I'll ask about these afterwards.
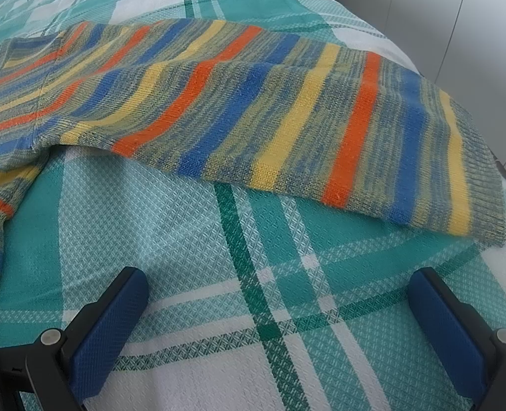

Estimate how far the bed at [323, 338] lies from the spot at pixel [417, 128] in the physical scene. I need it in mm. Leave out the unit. 106
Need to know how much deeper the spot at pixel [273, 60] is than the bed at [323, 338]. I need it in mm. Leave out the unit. 69
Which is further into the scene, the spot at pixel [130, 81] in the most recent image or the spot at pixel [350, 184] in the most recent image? spot at pixel [130, 81] in the most recent image
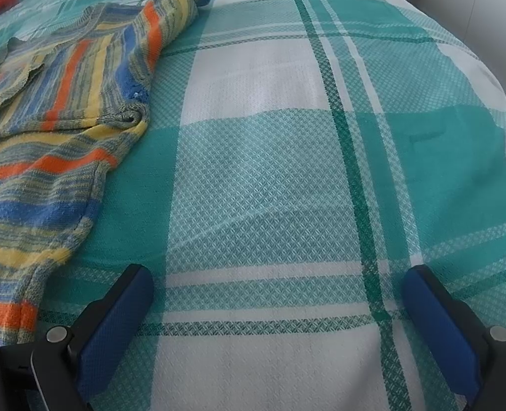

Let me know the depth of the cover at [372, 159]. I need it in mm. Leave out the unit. 122
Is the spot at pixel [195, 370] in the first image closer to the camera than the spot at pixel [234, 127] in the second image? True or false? true
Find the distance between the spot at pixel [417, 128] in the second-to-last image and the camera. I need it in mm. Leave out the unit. 130
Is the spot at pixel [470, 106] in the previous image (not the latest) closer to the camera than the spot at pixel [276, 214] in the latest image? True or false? false
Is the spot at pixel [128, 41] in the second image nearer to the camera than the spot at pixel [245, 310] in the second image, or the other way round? spot at pixel [245, 310] in the second image
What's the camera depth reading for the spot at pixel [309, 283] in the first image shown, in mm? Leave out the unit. 102
